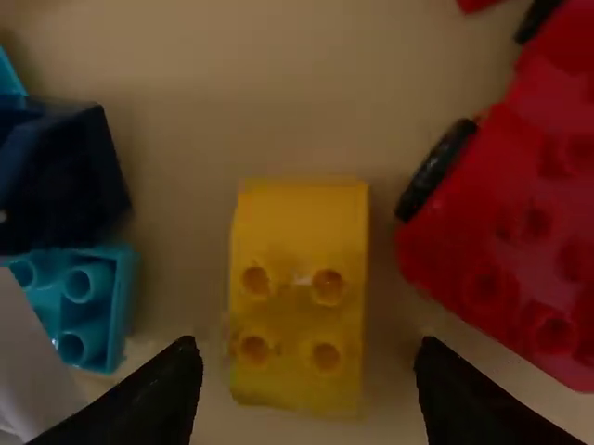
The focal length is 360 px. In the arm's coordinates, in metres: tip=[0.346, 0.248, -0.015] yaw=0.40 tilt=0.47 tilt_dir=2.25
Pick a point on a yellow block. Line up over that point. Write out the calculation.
Yellow block: pixel (299, 324)
Where the gripper would land: (306, 357)
Gap right in the image ≈ 0.001 m
Gap up in the image ≈ 0.013 m
Image right, in the arm's axes = (cos(yaw), sin(yaw)) = (cos(0.40), sin(0.40)) = (0.921, 0.389)
Image up, in the arm's axes = (-sin(yaw), cos(yaw)) = (-0.389, 0.921)
Move = gap right × image right + gap up × image up = 0.001 × (0.921, 0.389) + 0.013 × (-0.389, 0.921) = (-0.004, 0.012) m
Goal = tip + move = (0.346, 0.248) + (-0.004, 0.012) = (0.342, 0.260) m
Distance to move = √((-0.004)² + 0.012²) = 0.013 m
Lined up already (within 0.02 m)? 0.013 < 0.02, so yes
